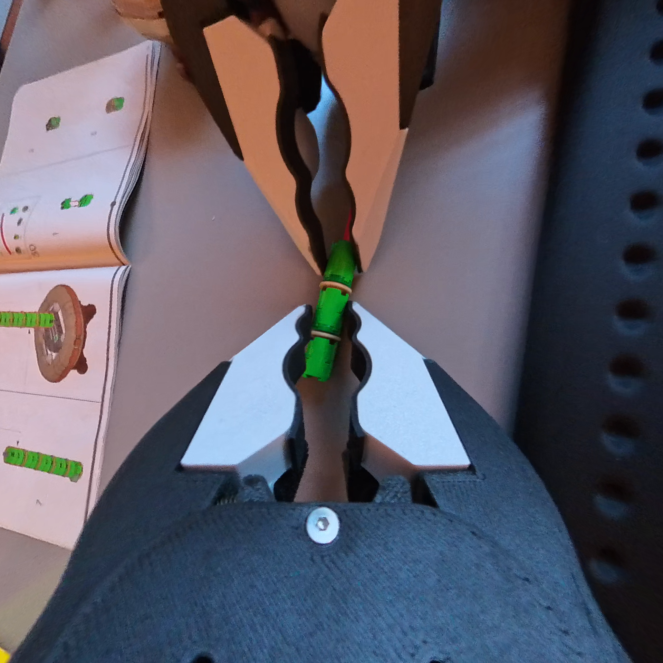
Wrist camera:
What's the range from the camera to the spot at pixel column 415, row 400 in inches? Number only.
3.1

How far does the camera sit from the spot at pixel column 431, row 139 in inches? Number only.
6.1

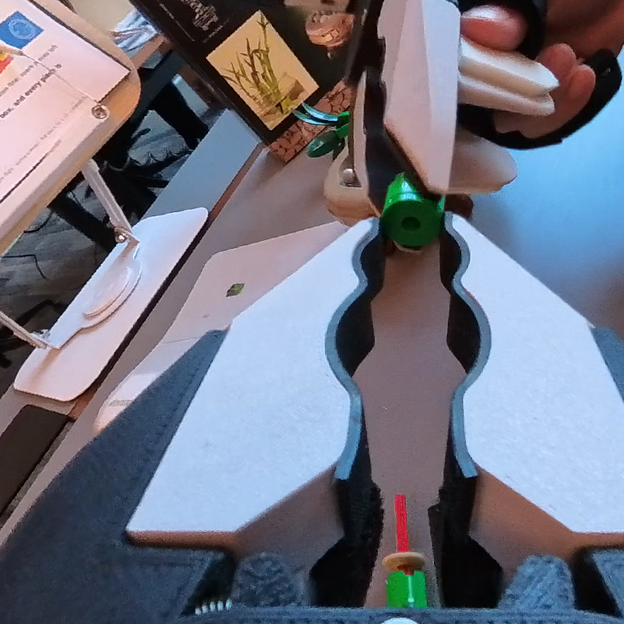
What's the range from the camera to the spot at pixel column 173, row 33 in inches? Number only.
18.7

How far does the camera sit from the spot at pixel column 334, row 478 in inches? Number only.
2.9

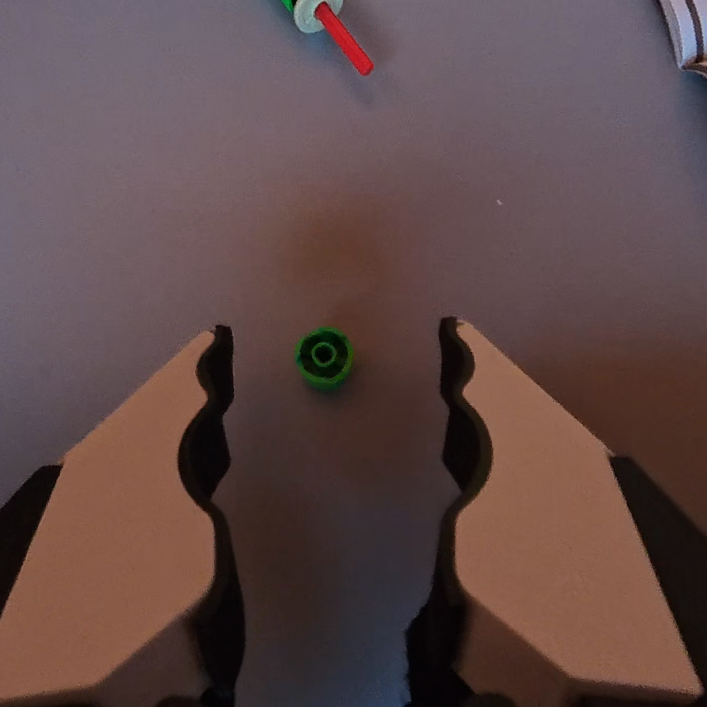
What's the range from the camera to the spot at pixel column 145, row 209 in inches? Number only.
7.3

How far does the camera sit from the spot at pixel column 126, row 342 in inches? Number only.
6.9

